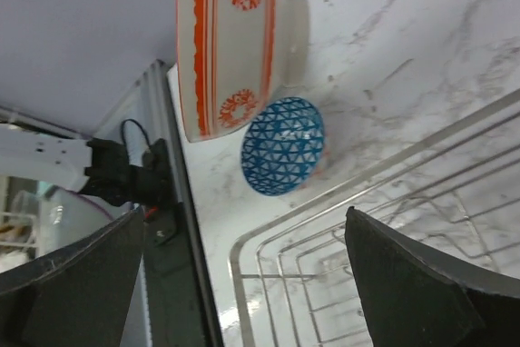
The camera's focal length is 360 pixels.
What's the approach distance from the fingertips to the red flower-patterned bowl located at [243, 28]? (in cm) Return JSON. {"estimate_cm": 5.5}
